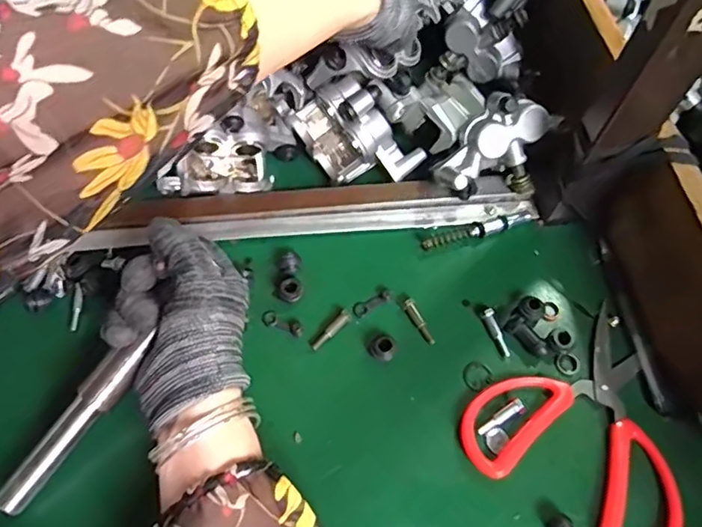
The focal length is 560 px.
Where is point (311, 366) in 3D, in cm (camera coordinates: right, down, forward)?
(-2.7, 7.0, 38.5)

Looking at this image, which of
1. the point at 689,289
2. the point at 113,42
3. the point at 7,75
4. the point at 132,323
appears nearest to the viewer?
the point at 7,75

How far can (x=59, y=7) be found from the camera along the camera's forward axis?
184mm

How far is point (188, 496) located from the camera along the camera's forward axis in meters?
0.281

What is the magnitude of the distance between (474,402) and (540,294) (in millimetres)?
100

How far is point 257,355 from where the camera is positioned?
1.277 feet

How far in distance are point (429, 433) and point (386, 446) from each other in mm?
29

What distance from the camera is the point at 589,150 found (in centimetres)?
36.9

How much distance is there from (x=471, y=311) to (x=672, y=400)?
0.478ft

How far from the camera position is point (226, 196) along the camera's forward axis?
1.429ft

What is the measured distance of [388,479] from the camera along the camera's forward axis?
352 mm

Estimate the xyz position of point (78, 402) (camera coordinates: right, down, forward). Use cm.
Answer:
(-16.2, 8.2, 33.4)

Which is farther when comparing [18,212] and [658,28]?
[658,28]

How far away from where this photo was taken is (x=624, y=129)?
1.157 feet

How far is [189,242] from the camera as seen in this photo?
12.88 inches

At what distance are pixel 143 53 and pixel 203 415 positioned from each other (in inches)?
7.18

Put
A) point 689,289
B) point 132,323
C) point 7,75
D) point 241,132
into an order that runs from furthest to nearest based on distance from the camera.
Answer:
point 241,132
point 689,289
point 132,323
point 7,75

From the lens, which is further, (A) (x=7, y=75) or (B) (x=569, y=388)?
(B) (x=569, y=388)

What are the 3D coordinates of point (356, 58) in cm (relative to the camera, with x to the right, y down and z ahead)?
(0.4, -15.7, 43.3)

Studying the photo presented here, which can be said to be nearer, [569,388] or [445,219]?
[569,388]

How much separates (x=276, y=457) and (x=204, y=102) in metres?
0.226

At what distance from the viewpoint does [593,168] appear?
38.2 centimetres

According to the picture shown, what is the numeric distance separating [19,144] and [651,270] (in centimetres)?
38.1
